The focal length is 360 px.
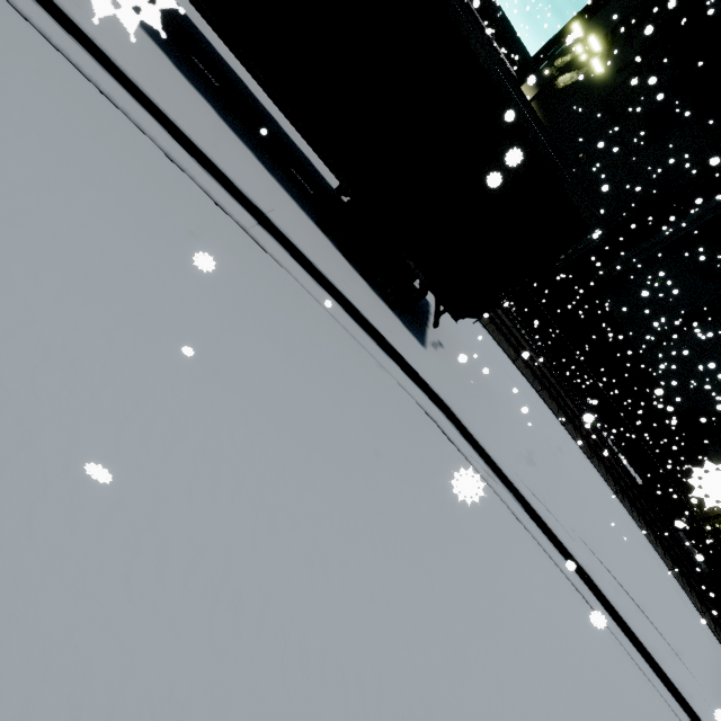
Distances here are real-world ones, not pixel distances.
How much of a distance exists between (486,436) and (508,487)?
42.1 inches

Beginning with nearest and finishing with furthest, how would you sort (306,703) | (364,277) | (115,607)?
(115,607), (306,703), (364,277)

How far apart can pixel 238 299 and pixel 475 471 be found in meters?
5.15

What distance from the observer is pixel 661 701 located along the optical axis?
7320mm

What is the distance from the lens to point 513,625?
16.0ft

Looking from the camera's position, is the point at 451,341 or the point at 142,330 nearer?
the point at 142,330

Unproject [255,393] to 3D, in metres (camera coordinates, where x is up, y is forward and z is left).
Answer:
(-0.34, 3.72, 1.09)

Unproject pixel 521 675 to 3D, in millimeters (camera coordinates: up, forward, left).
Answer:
(-3876, 4438, -1976)

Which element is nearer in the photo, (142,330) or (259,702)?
(259,702)

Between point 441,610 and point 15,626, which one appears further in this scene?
point 441,610

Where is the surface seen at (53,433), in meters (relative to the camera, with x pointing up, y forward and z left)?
(-0.46, 2.28, 1.94)

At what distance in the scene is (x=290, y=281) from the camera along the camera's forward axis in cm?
546

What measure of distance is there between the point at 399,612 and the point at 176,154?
20.2 ft

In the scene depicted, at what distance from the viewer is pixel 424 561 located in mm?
4246

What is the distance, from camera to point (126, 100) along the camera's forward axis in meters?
4.73

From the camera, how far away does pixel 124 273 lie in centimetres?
335

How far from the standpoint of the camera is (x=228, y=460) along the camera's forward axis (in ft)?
10.2

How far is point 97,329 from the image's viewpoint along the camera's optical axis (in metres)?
2.86

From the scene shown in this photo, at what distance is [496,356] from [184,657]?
12.8 meters

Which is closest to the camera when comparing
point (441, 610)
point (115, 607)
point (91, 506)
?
point (115, 607)

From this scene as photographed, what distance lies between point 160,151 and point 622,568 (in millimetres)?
13574

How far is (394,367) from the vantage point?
6.39 m

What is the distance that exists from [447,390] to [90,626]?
6.18m
